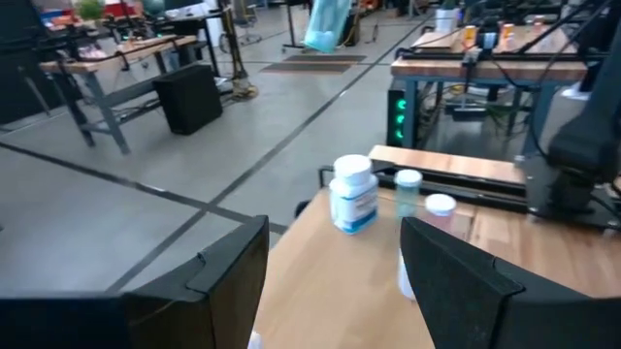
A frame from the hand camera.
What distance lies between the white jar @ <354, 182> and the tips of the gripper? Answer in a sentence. The distance separating the white jar @ <354, 182> from the fingertips is 9.4 in.
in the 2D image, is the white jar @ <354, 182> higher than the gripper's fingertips Yes.
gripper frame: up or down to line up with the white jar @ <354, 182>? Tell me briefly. You'd move down.
